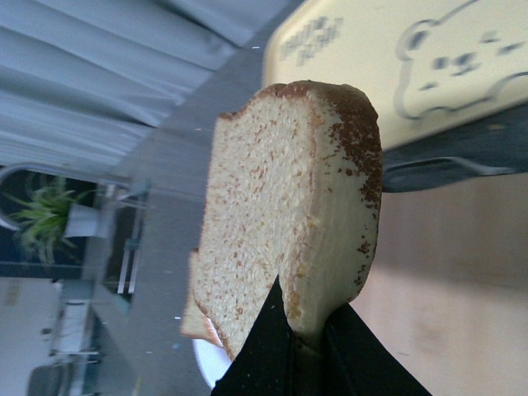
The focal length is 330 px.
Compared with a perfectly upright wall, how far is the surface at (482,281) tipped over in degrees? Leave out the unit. 90
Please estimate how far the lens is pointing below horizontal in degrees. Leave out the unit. 28
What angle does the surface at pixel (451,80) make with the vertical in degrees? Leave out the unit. 86
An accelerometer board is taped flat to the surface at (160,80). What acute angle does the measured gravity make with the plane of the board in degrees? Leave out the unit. 2
